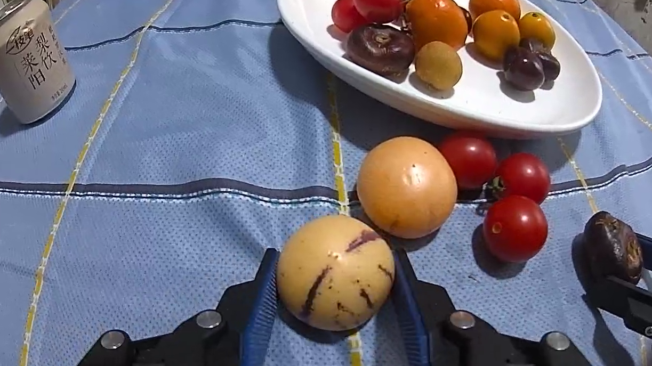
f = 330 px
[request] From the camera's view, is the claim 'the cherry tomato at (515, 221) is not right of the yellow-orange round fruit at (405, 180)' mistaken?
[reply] Yes.
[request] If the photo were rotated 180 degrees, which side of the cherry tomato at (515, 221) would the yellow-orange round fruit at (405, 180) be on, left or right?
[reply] Right.
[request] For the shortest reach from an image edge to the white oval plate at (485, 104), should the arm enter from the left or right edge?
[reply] Right.
